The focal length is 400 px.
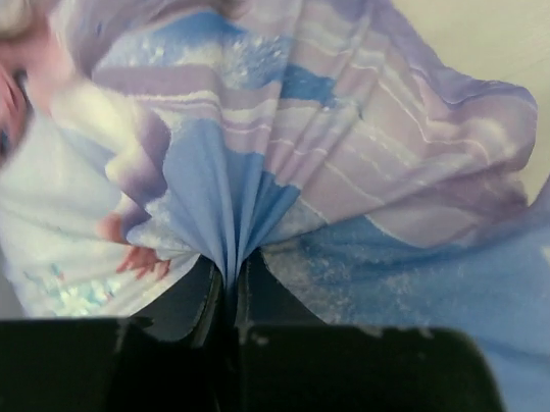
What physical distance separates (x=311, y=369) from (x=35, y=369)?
0.021 meters

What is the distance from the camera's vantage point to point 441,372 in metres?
0.031

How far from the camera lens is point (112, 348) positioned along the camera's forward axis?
0.102ft

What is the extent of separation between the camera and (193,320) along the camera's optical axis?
7.3cm

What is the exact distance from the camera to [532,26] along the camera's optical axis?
37.5 centimetres

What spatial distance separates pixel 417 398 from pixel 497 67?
16.85 inches

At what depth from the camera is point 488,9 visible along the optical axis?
0.380 metres

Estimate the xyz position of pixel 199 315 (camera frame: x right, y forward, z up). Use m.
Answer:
(-0.014, 0.077, -0.021)

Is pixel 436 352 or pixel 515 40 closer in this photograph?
pixel 436 352

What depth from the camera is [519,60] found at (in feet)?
1.240

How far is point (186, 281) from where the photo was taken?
3.83 inches

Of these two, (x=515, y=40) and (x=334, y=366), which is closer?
(x=334, y=366)

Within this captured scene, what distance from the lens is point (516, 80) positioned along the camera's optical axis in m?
0.379

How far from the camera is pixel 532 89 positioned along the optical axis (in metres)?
0.378

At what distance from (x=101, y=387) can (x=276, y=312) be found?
2.06 inches

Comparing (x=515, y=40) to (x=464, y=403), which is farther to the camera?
(x=515, y=40)

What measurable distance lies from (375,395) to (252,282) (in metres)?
0.068

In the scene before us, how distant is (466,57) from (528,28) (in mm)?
57

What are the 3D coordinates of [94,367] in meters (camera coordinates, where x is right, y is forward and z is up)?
(-0.014, 0.030, -0.012)

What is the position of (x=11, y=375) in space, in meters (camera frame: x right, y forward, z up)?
(-0.020, 0.029, -0.013)
